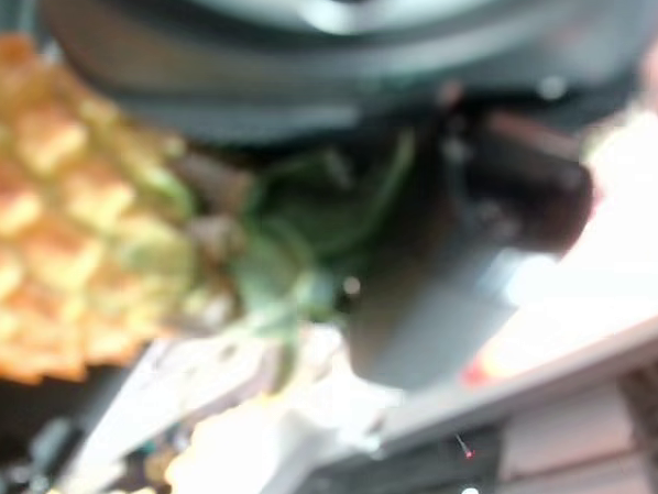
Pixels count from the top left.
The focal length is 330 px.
Input: Okay, pixel (155, 190) versus pixel (379, 205): which one's closer to the camera? Format: JSON
Output: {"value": "pixel (379, 205)"}
Input: What depth does the camera see pixel (91, 177) at? (in centimetres) No need to be exact. Format: JSON
Output: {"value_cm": 9}
Input: Let me know how far beyond pixel (451, 346) pixel (76, 212) sits along the viewing direction. (in centimetres) No need to be exact. Format: JSON
Output: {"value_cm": 3}
Input: What's the depth to pixel (12, 61)? (in centimetres) No need to be exact. Format: JSON
Output: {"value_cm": 9}
Input: In this picture, how far from the camera is pixel (623, 117)? (in centimetres) No need to be exact. Format: JSON
Output: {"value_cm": 5}
